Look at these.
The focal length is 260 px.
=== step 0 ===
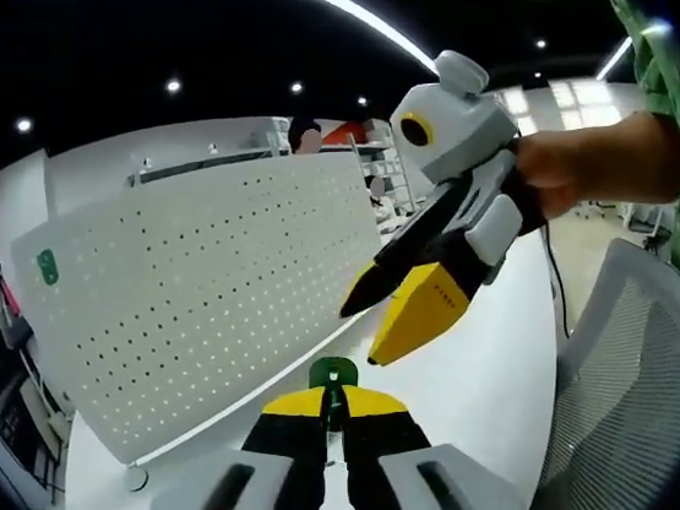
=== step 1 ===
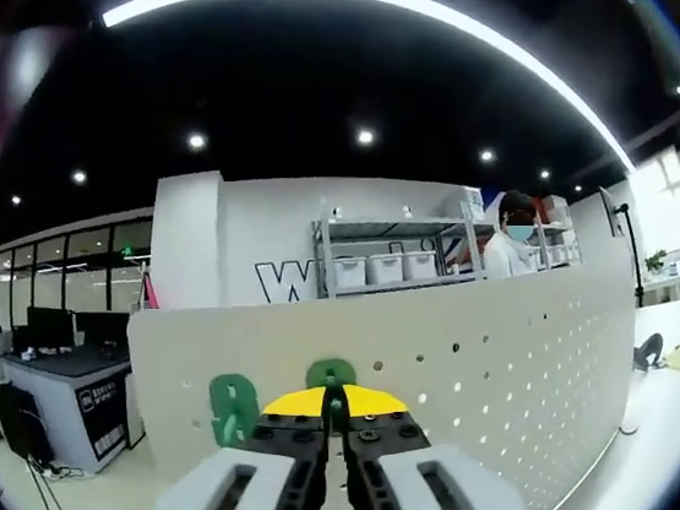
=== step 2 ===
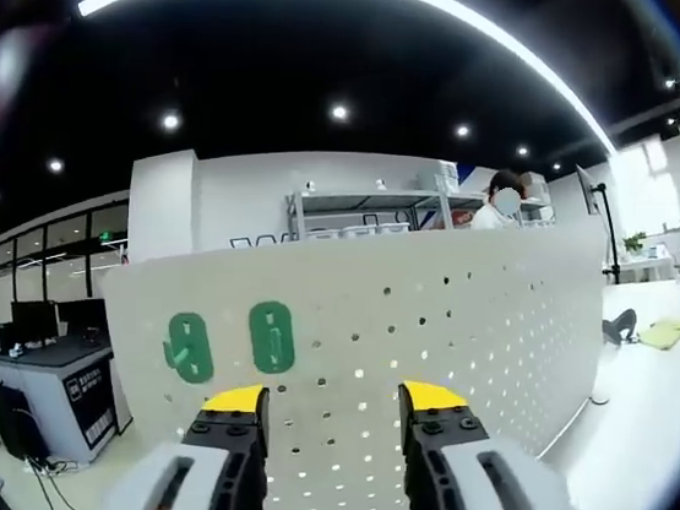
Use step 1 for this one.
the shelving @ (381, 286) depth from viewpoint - 212.3 centimeters
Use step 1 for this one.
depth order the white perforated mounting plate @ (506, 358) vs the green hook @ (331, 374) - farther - The white perforated mounting plate
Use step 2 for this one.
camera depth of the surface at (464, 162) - 372.0 centimeters
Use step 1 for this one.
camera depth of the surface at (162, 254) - 204.4 centimeters
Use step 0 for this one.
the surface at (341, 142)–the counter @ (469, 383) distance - 462.8 centimeters
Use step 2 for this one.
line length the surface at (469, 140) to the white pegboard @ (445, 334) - 397.7 centimeters
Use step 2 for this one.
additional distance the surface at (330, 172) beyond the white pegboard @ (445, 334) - 267.8 centimeters
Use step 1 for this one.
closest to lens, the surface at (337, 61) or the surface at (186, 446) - The surface at (186, 446)
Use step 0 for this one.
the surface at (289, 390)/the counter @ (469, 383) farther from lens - The surface at (289, 390)
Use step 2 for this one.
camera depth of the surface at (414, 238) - 18.0 centimeters
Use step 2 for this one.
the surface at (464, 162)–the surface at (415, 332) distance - 437.2 centimeters
